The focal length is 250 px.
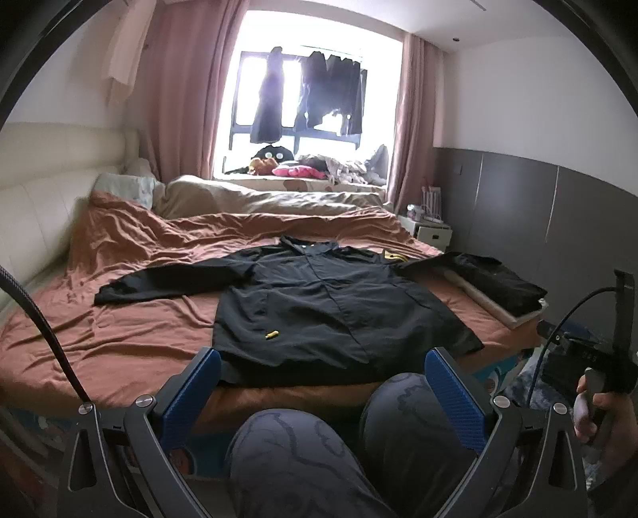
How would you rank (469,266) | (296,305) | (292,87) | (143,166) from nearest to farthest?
(296,305) < (469,266) < (143,166) < (292,87)

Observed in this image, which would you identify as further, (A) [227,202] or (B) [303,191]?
(B) [303,191]

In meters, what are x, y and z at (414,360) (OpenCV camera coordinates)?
(0.176, 0.155, 0.417)

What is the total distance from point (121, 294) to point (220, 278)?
0.29 m

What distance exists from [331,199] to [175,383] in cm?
145.5

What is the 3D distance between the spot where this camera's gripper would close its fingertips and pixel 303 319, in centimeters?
38.7

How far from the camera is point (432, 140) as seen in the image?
184.4 cm

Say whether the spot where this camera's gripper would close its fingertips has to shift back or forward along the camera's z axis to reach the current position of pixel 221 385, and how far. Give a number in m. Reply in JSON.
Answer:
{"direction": "forward", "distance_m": 0.197}

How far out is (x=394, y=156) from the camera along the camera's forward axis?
1840 millimetres

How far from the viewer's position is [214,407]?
0.977ft

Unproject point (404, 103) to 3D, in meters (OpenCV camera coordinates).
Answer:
(0.721, -1.491, 1.642)

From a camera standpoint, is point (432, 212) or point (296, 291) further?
point (432, 212)

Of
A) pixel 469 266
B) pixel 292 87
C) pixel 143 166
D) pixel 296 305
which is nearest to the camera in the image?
pixel 296 305

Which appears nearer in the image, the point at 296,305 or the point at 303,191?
the point at 296,305

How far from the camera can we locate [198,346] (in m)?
0.41

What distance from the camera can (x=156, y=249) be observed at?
2.660 feet

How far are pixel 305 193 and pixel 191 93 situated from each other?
3.940ft

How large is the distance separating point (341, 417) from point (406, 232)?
105.7 centimetres

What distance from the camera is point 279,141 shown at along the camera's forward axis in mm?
2016

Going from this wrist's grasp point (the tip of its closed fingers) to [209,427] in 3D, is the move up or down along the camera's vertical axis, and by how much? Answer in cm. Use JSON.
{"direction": "down", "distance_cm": 18.3}

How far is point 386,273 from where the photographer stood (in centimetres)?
77.2

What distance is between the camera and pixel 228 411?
0.30 metres

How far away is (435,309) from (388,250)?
0.48m

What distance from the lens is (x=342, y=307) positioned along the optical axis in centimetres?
56.0

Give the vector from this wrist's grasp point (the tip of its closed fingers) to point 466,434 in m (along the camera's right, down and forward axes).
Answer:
(0.057, 0.027, -0.062)

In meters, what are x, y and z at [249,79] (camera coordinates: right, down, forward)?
(-0.675, -1.892, 1.732)

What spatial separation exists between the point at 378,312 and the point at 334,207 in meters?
0.94
